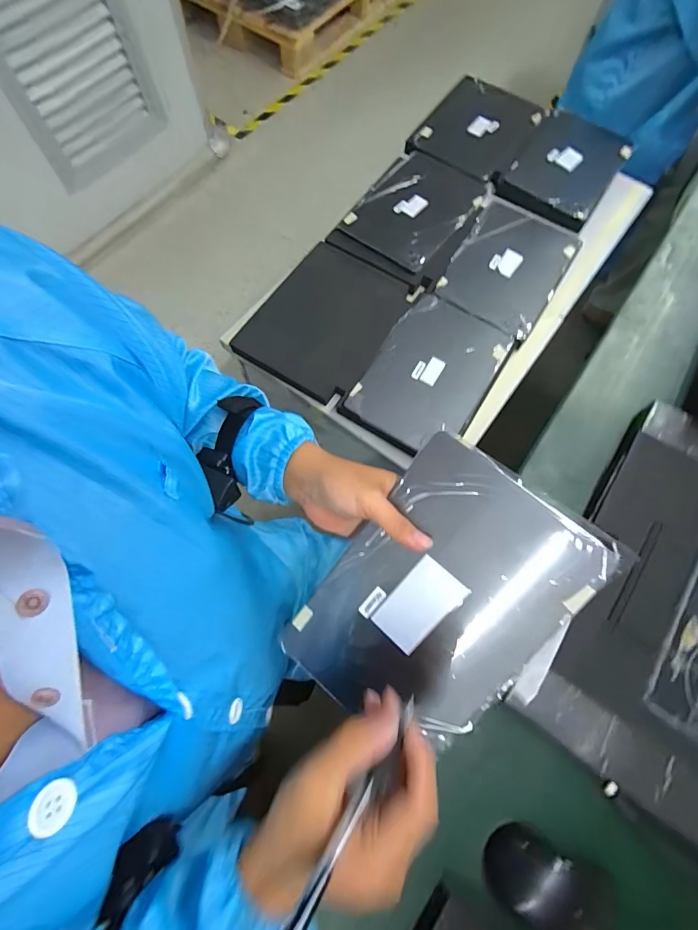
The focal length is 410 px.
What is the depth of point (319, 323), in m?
0.662
